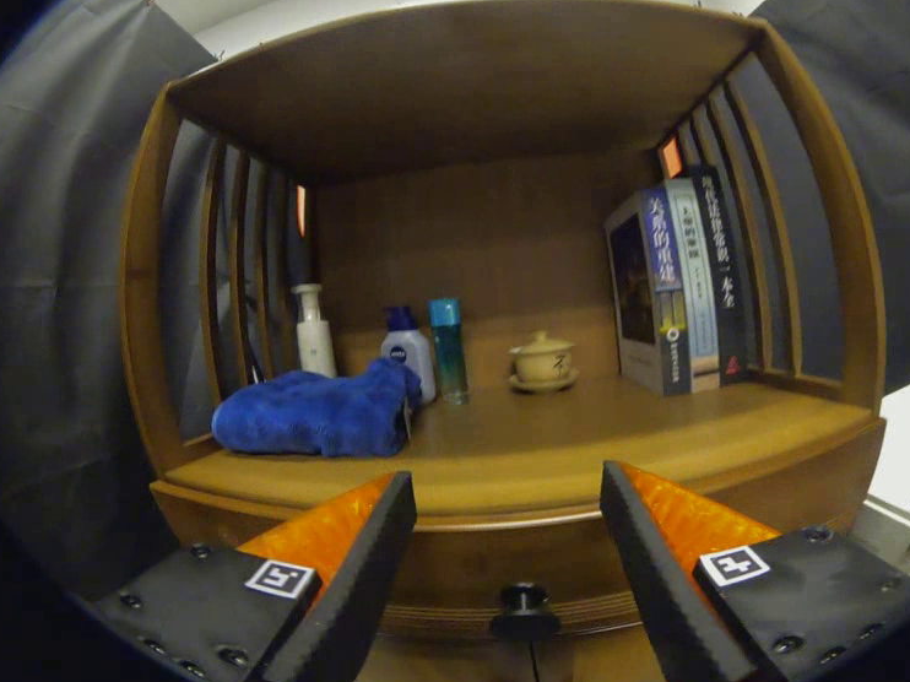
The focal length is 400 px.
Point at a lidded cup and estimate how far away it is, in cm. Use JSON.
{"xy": [543, 360], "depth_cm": 49.1}
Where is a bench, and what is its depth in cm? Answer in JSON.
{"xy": [567, 444], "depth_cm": 28.1}
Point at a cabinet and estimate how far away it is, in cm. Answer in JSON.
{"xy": [505, 260], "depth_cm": 57.2}
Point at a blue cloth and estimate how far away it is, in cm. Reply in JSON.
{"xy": [315, 413], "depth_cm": 27.6}
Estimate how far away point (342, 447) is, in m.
0.273
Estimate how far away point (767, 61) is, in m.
0.227
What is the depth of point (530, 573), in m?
0.153
